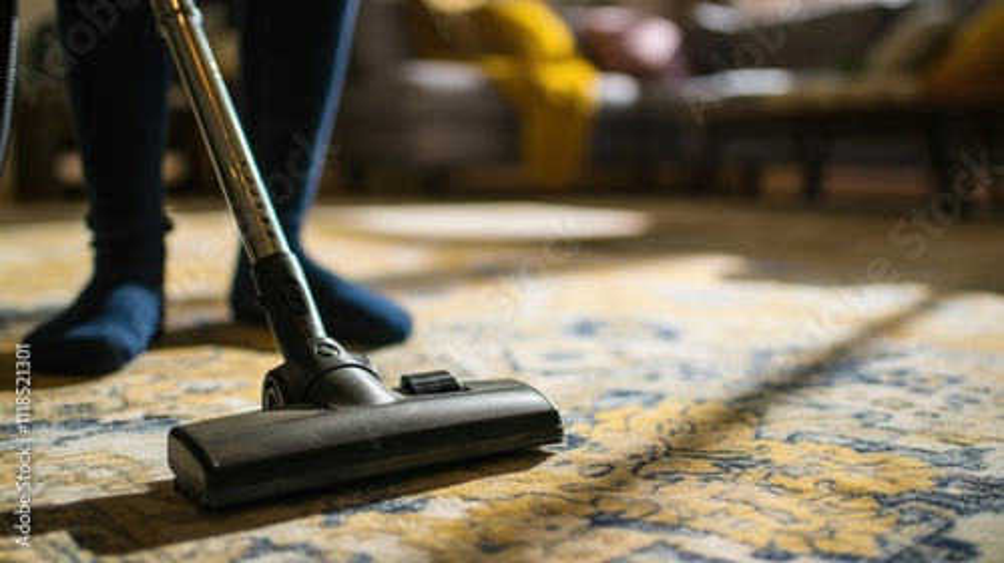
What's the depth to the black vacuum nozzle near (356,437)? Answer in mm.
1055 mm
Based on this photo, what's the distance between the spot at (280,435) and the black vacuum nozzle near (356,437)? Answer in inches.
2.0 in
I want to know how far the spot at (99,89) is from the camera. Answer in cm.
146.4 cm
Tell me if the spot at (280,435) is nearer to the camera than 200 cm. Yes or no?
Yes
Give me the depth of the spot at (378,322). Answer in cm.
152.7 cm
